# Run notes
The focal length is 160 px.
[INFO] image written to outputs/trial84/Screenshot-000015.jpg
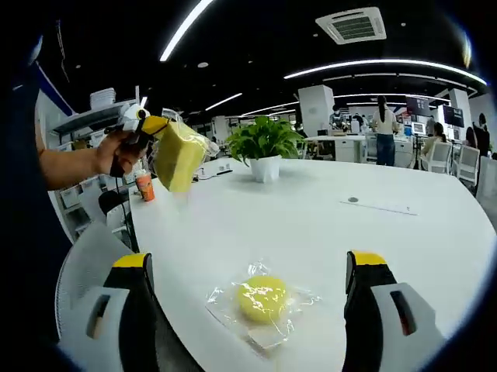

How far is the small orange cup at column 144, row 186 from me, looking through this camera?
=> 77.7cm.
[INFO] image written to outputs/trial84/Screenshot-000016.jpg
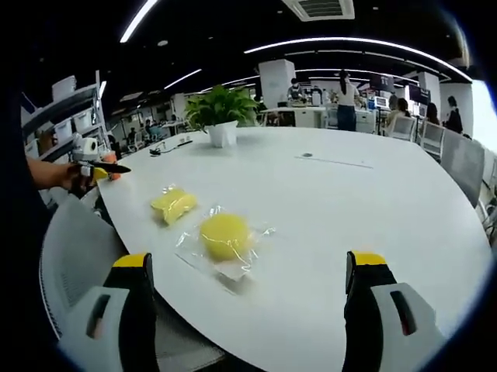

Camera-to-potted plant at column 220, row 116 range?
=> 74.4cm.
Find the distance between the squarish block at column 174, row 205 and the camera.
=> 33.7cm.
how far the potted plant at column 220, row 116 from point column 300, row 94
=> 390.4cm.
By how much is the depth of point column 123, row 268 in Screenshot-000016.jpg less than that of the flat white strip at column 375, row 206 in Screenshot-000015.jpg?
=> 34.6cm.
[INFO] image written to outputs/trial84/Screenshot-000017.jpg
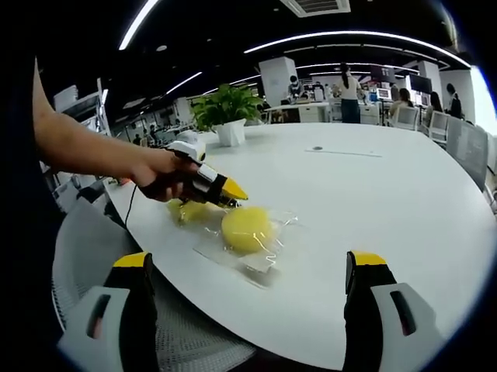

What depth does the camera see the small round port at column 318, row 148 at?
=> 57.4cm.
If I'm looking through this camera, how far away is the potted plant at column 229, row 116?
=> 75.6cm.
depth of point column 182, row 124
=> 557.0cm.
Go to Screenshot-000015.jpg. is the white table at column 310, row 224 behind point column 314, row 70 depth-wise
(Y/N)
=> N.
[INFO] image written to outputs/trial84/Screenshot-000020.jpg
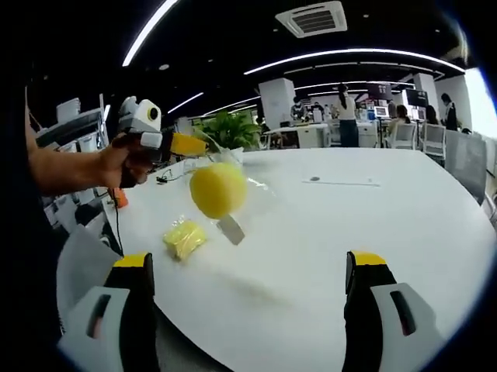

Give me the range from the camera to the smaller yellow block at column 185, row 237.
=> 33.4cm.
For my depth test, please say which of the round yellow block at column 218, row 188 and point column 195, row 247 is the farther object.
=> Point column 195, row 247.
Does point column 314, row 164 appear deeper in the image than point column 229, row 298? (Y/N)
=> Y.
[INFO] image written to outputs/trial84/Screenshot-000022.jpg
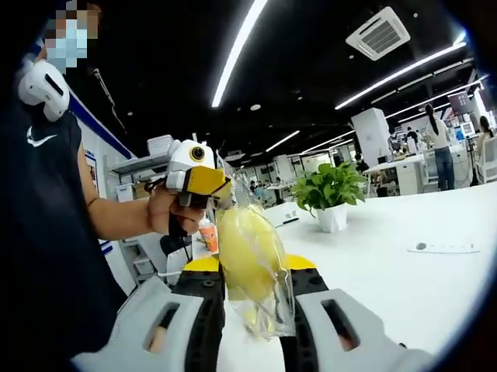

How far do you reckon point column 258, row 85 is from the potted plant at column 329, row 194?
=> 291.4cm.
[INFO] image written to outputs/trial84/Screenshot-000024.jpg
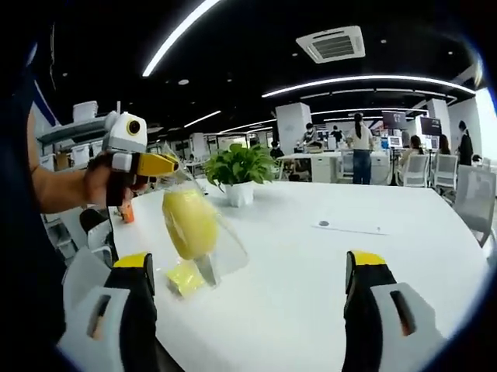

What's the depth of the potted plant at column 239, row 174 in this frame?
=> 78.7cm.
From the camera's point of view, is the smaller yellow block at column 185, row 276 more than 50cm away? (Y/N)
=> N.
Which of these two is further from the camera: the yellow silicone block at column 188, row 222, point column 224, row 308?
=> Point column 224, row 308.
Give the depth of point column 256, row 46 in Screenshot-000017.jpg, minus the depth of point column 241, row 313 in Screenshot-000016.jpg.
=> 308.7cm.
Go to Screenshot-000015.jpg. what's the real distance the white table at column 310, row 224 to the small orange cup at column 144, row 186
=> 84.3cm.
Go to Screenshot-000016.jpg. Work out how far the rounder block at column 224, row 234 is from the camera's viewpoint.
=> 24.0cm.
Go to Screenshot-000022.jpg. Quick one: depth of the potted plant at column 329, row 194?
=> 58.0cm.
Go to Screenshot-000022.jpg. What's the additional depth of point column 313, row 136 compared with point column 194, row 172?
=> 556.7cm.
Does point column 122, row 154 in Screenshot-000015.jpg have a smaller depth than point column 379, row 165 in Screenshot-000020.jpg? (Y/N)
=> Y.
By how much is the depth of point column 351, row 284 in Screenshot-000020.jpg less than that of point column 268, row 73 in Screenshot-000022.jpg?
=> 235.4cm.
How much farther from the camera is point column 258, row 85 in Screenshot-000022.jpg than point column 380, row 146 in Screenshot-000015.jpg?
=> 80.7cm.
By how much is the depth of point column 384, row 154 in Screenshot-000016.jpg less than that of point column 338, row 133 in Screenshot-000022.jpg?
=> 488.2cm.
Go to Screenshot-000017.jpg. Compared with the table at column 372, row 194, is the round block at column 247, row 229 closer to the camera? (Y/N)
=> Y.
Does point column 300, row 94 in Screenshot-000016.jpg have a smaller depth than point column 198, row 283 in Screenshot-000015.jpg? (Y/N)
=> N.
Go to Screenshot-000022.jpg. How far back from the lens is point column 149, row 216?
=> 25.3cm.
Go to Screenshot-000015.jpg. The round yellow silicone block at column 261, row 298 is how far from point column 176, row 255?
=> 26.2cm.
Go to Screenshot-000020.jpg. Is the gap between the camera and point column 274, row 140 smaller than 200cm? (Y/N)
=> N.
